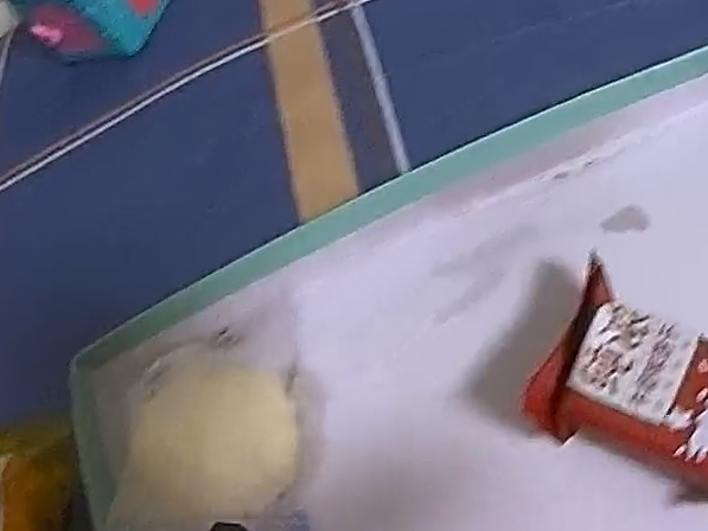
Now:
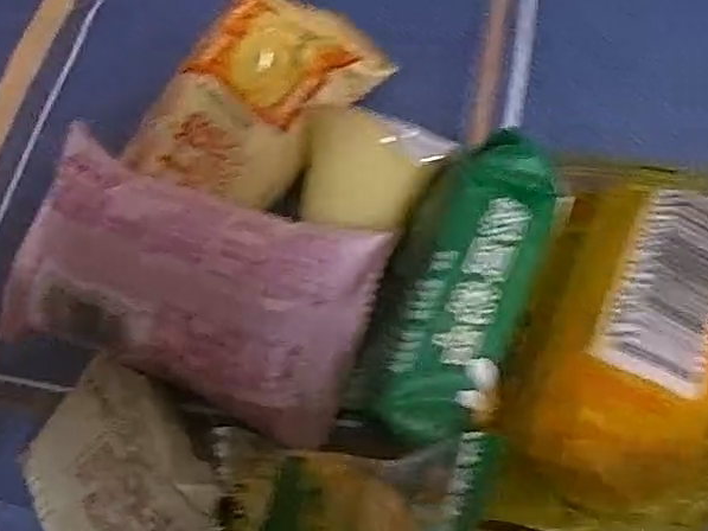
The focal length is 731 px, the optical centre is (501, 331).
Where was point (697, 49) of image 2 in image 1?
[47, 310]
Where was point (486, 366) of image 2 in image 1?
out of view
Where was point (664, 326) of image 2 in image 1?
out of view
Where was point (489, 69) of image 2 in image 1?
out of view
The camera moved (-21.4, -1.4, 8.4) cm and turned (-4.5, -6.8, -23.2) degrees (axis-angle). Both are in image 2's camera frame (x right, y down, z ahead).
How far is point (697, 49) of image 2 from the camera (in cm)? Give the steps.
In image 1: (47, 310)
Lens distortion: too large to triangulate
Estimated depth: about 22.2 cm
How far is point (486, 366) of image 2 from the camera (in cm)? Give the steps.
In image 1: out of view, so can't triangulate
Estimated depth: about 15.7 cm
